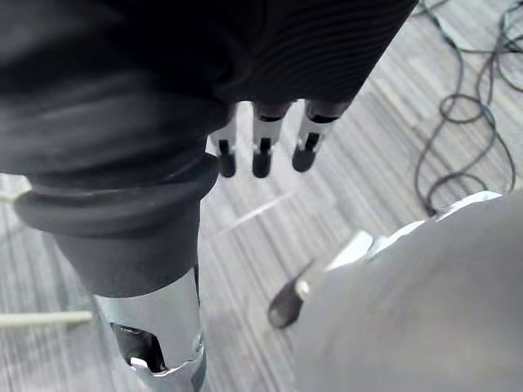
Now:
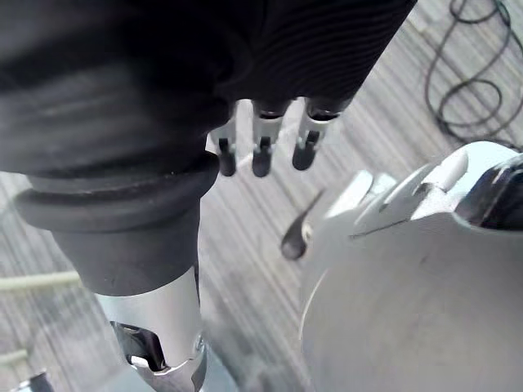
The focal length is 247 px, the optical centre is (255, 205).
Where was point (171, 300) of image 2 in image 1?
on the gripper
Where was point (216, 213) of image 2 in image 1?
[205, 270]
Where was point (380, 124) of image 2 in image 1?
[372, 203]
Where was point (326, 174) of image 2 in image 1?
[318, 243]
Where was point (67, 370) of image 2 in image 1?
out of view
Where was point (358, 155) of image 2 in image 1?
[349, 230]
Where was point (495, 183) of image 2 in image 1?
moved
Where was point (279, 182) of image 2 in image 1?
[271, 247]
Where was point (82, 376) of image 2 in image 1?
out of view
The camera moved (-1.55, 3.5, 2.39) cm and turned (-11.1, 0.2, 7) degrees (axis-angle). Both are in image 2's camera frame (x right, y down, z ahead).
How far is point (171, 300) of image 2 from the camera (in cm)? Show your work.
In image 1: it moves with the camera, so can't triangulate
Estimated depth: about 7.8 cm
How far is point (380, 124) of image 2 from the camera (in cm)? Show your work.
In image 1: (372, 203)
Lens distortion: small
Without the rotation = (372, 203) rotated by (11.1, -0.2, -7) degrees = (370, 140)
Shift in y = 140 - 124 = 16 px
Pixels from centre = 140 - 205 = -65 px
Depth = (focal length * move down - pixels from centre * move ahead) / shift = (247 * 3.5 - (-65) * 2.39) / 16 = (864.5 - (-155.35)) / 16 = 1019.85 / 16 = 63.7 cm
